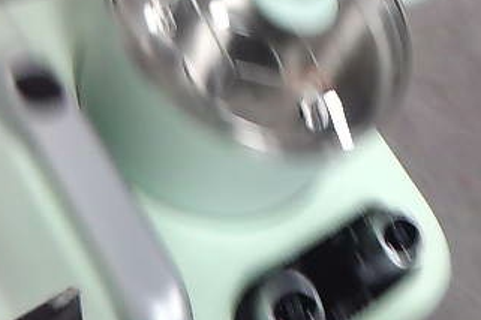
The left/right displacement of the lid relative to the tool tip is 0.03 m to the left.
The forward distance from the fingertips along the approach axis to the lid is 0.21 m.
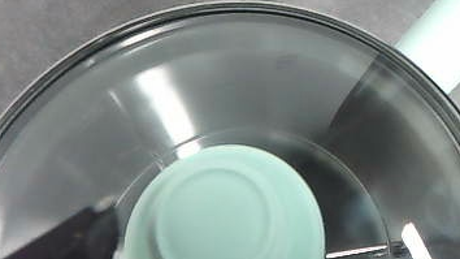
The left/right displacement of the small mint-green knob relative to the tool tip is 0.02 m to the left.
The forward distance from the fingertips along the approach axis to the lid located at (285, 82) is 0.07 m.
